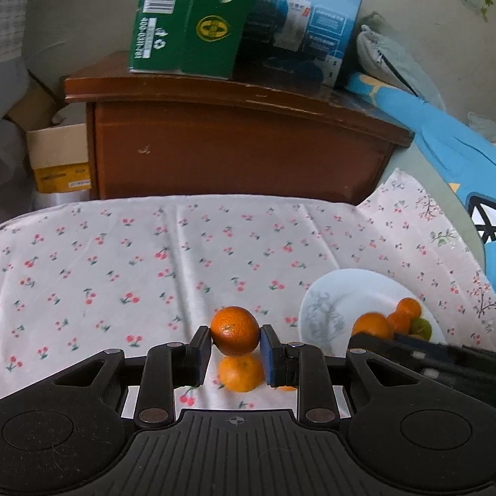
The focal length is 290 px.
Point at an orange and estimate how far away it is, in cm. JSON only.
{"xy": [234, 327], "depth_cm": 14.3}
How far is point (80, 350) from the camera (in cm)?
21.3
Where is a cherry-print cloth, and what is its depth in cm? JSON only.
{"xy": [66, 283], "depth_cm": 25.4}
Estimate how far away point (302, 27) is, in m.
0.40
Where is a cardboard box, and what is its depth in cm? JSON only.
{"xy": [183, 37], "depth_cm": 22.2}
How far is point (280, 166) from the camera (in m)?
0.39
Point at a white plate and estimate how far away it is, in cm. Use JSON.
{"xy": [342, 295], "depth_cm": 31.0}
